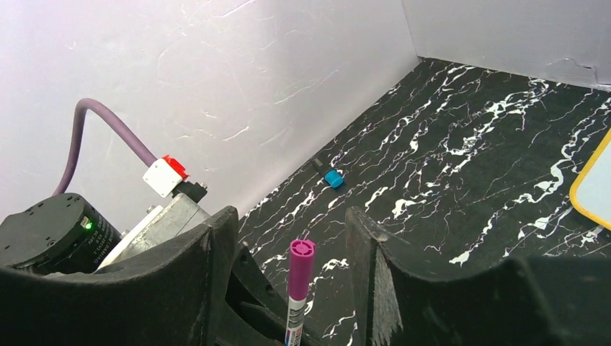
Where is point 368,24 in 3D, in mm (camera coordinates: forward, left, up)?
(679, -137, 330)

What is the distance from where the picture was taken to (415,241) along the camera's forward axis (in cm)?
46.6

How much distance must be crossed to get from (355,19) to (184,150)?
17.54 inches

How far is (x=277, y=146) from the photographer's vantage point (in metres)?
0.694

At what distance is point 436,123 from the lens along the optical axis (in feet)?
1.957

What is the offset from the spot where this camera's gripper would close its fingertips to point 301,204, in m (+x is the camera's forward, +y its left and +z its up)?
(0.479, 0.001, -0.039)

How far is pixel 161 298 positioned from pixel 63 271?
0.162m

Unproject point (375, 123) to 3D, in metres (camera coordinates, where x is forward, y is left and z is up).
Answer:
(0.681, -0.150, 0.115)

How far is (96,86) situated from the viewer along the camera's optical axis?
0.492 meters

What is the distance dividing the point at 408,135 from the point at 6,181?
688 mm

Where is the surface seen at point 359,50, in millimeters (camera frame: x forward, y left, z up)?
(693, -118, 281)

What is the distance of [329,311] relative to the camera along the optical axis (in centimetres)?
45.8

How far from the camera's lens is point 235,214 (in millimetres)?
143

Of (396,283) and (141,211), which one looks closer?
(396,283)

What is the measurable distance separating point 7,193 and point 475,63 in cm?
88.7

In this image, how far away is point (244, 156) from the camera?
66.6cm

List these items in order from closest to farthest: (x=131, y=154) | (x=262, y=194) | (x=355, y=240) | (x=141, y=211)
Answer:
1. (x=355, y=240)
2. (x=131, y=154)
3. (x=141, y=211)
4. (x=262, y=194)

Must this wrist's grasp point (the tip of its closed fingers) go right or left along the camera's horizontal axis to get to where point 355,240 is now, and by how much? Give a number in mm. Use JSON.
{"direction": "right", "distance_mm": 27}

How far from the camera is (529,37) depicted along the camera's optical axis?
0.529 metres

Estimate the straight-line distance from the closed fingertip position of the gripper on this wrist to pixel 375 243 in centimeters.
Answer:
6.1

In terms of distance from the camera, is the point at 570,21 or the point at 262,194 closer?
the point at 570,21

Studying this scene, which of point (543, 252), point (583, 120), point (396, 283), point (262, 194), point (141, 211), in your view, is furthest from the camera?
point (262, 194)

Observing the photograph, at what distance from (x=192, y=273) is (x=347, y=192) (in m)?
0.515

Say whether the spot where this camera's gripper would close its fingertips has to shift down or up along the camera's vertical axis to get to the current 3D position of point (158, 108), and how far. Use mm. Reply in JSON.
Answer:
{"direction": "up", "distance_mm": 137}

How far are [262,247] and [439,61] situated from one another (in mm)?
572

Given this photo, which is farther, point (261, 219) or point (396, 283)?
point (261, 219)

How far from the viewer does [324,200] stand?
60.5 centimetres
